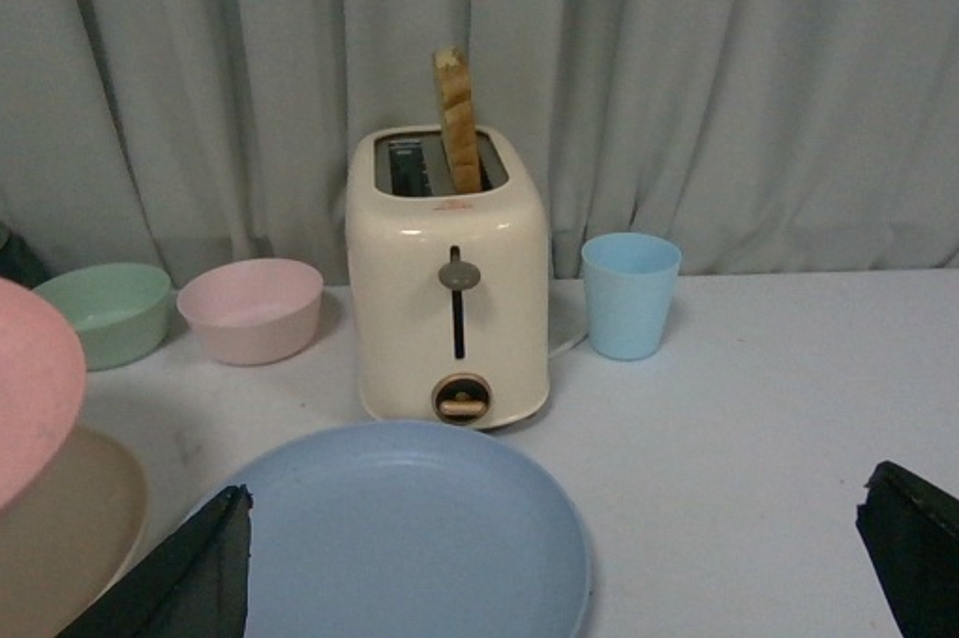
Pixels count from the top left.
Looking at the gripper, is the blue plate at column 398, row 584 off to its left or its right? left
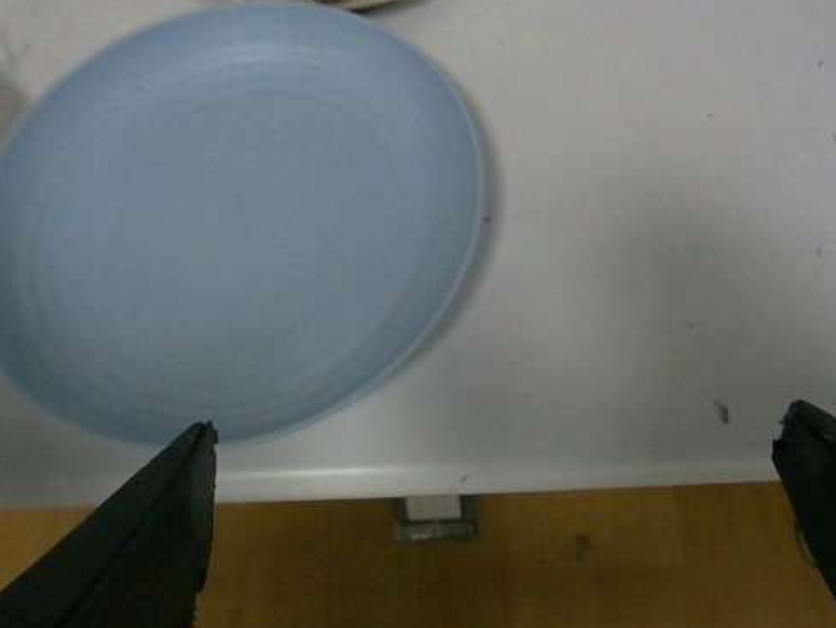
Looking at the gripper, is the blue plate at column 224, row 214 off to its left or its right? left
